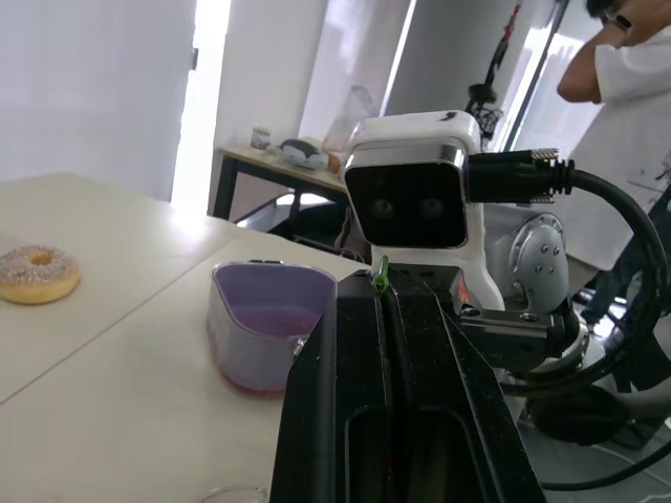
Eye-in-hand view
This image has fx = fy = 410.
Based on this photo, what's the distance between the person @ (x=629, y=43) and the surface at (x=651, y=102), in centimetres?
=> 14.1 centimetres
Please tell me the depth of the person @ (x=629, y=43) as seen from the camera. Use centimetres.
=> 91.9 centimetres
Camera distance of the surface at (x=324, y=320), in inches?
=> 2.9 inches
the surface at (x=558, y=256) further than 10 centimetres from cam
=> Yes
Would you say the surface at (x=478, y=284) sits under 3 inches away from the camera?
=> No
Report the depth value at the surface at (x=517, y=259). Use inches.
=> 9.5 inches
